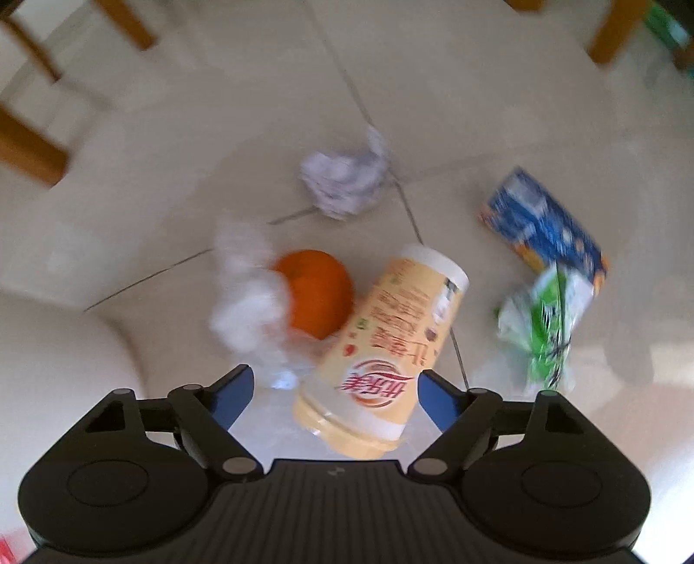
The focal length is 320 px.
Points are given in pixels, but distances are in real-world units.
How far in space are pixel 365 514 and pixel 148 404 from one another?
71 millimetres

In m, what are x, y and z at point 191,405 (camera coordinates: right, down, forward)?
(-0.045, 0.031, 0.079)

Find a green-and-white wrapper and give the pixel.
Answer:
(544, 329)

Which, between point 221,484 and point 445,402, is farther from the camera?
point 445,402

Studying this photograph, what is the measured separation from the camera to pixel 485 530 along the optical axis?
1.53 inches

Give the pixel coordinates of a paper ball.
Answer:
(344,182)

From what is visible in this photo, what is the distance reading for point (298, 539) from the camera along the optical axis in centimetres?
3.8

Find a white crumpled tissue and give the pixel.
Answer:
(249, 295)

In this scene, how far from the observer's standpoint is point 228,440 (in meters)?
0.07

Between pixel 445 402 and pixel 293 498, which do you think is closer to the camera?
pixel 293 498

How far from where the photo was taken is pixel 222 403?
9.8 centimetres

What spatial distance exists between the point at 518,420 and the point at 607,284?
0.21m

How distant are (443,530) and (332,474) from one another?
0.078ft

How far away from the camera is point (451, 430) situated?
0.07 meters

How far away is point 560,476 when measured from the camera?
0.05 m

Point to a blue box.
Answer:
(544, 226)

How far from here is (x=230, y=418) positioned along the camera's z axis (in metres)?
0.10

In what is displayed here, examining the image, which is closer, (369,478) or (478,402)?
(369,478)

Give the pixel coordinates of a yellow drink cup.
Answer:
[382,355]

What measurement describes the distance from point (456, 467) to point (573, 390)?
0.734 feet

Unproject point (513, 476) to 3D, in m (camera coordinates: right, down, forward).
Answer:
(0.031, 0.035, 0.050)

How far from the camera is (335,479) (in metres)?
0.05
